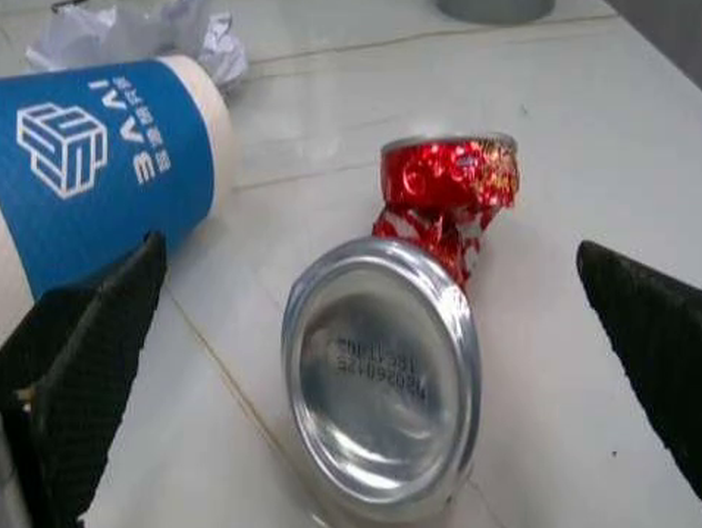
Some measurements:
Is it point (467, 261) or point (676, 116) that's closer to the camera?
Answer:
point (467, 261)
Judging from the image, how far is point (473, 406) from point (676, 116) (centimeters)?
Answer:
24.3
Can you tell how far point (473, 406) is from the camera (centimeters)?
Answer:
11.5
How far is it from point (661, 74) over to point (438, 272) (centimeters)?
Answer:
28.3
